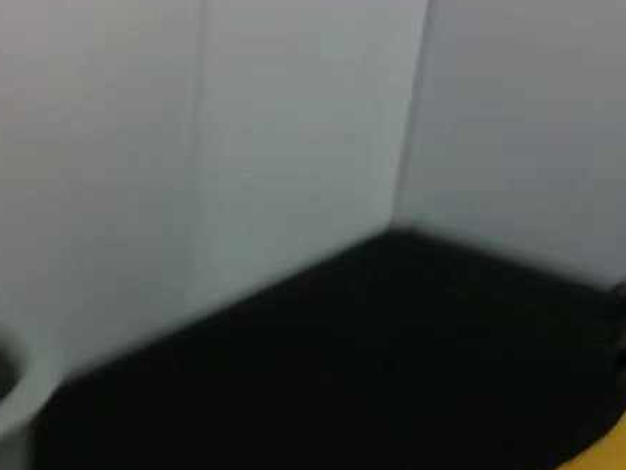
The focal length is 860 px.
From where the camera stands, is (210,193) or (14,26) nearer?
(14,26)

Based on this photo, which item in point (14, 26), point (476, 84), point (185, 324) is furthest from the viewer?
point (476, 84)

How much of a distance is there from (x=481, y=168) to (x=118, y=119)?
1.709 ft

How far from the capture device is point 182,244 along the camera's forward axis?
2.198ft

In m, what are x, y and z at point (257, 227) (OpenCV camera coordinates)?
(-0.048, -0.006, 0.755)

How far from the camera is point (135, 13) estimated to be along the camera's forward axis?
0.573 m

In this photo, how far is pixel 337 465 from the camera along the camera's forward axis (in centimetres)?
53.9

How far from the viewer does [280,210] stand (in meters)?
0.784

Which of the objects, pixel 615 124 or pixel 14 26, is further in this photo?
pixel 615 124

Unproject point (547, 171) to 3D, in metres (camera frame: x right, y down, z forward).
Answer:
(0.260, -0.071, 0.969)

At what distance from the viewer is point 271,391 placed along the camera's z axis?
2.001 feet

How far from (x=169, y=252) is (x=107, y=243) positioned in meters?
0.068

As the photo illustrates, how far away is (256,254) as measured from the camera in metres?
0.761

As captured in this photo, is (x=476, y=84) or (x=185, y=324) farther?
(x=476, y=84)

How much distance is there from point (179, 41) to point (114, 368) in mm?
236

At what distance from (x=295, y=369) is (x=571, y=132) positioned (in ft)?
1.554

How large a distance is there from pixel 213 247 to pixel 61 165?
0.182m

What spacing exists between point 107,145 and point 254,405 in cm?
20.2

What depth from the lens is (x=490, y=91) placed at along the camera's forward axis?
965 mm

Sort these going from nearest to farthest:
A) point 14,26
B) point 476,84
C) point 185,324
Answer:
1. point 14,26
2. point 185,324
3. point 476,84

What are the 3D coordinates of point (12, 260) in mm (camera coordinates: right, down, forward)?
(-184, 16, 531)

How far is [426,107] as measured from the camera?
993 mm

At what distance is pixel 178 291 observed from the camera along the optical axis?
26.70 inches
